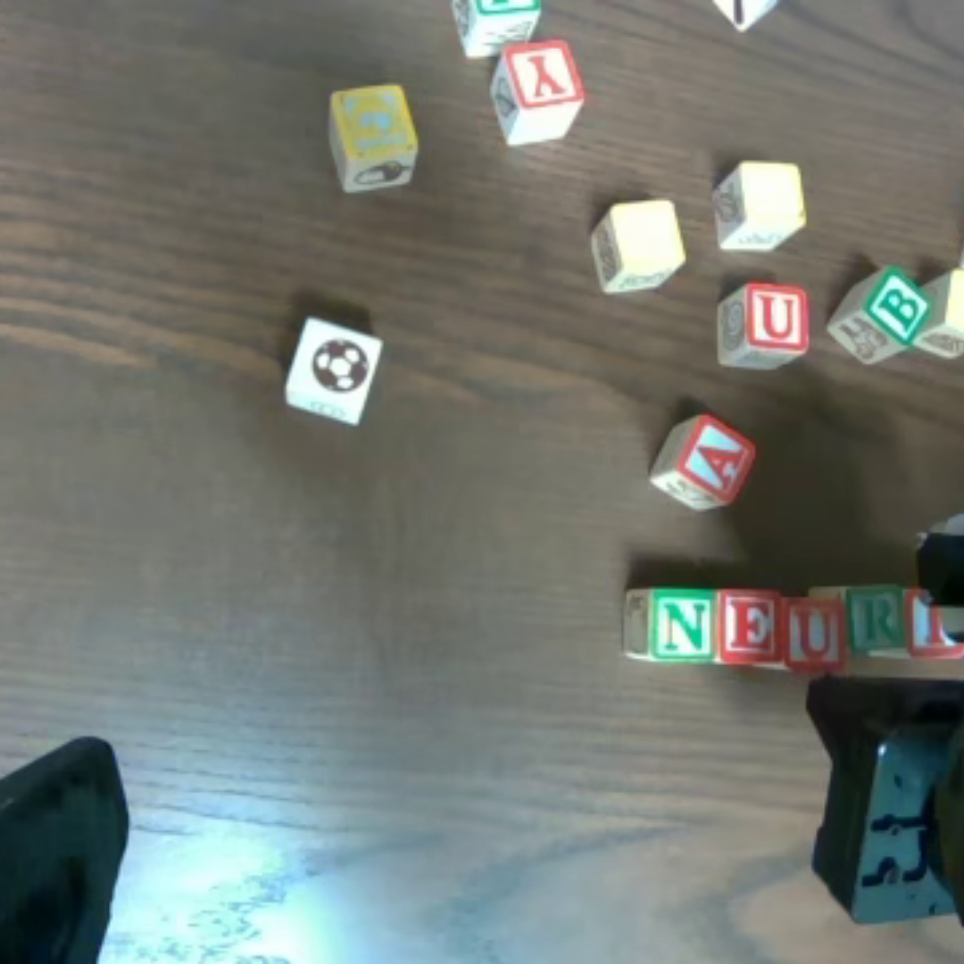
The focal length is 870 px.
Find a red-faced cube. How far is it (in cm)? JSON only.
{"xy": [767, 309], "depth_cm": 38.9}
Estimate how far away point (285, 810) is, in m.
0.339
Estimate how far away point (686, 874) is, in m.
0.374
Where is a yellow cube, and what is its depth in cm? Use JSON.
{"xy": [962, 325], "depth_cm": 41.4}
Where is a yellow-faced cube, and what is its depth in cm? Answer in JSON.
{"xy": [635, 239], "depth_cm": 37.8}
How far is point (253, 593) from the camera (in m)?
0.348
